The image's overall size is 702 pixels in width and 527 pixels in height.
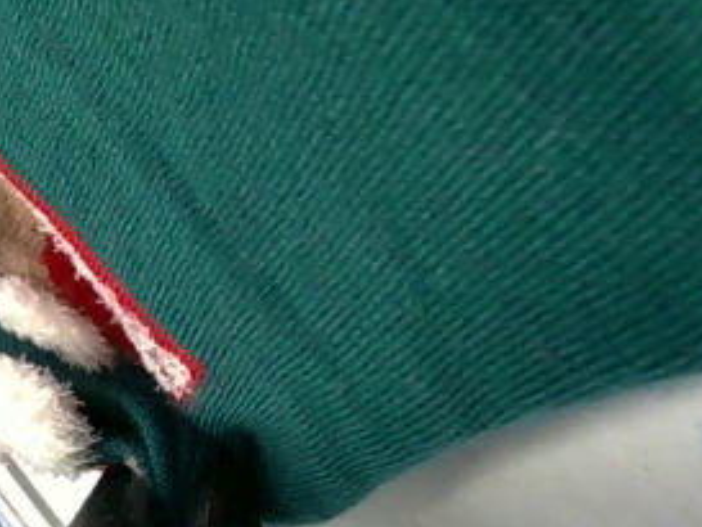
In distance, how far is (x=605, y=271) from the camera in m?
0.079

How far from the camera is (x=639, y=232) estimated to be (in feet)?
0.249

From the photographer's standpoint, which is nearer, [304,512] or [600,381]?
[600,381]

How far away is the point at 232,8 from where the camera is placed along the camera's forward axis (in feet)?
0.300

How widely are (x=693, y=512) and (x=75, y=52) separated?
7.5cm

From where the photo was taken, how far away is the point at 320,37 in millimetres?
87

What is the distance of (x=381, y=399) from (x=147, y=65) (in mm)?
42

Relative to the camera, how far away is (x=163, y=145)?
10.7 cm

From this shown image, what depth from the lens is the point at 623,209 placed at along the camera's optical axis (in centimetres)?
7.6

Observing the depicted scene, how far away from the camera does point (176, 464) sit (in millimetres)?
123

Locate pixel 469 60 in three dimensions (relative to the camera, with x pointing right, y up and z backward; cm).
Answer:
(0.9, 1.5, -7.9)

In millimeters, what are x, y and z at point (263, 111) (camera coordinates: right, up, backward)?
(-8, 14, -96)

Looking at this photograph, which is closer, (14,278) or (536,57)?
(536,57)

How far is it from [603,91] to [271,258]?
0.137ft

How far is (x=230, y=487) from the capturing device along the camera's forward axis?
117 millimetres

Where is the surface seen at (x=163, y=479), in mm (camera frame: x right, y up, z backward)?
(-23, -26, -118)

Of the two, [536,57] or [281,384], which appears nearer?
[536,57]

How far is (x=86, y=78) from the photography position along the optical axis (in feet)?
0.355

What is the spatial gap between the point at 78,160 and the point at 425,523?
0.194 ft

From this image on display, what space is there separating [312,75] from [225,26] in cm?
1.0
